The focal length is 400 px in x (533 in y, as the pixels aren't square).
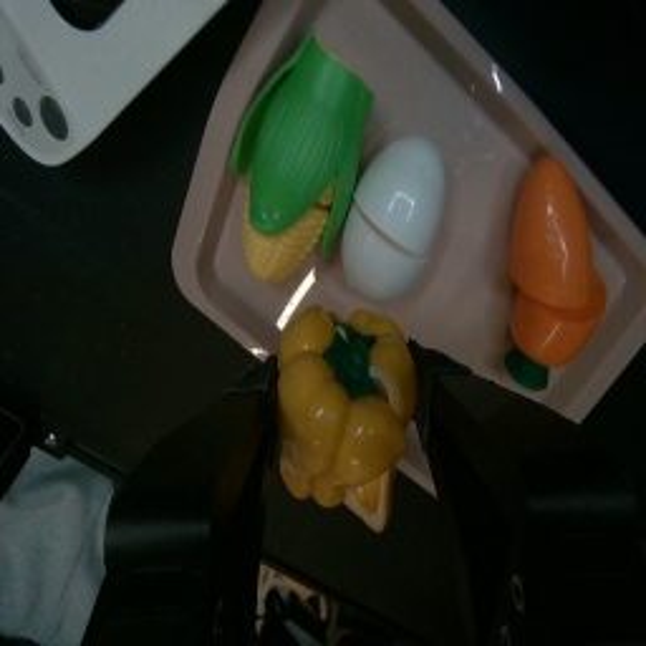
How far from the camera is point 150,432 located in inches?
11.40

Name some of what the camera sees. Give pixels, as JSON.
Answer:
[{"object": "squash", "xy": [346, 392]}, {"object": "egg", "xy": [392, 208]}, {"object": "carrot", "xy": [556, 253]}, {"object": "pink tray", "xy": [215, 240]}]

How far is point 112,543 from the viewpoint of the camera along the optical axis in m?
0.060

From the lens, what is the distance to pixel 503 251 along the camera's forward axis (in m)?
0.213
